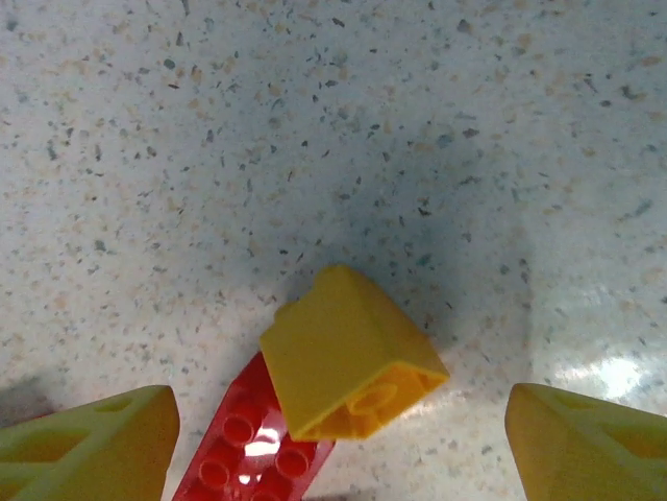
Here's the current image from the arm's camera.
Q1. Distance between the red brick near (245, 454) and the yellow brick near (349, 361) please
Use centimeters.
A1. 4.5 centimeters

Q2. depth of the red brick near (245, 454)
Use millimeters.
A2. 109 millimeters

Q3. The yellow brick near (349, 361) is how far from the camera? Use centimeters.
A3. 8.9 centimeters

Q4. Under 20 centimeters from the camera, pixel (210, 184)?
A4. yep

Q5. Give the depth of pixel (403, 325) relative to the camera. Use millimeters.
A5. 104 millimeters

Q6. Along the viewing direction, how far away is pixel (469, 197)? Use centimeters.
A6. 10.3 centimeters

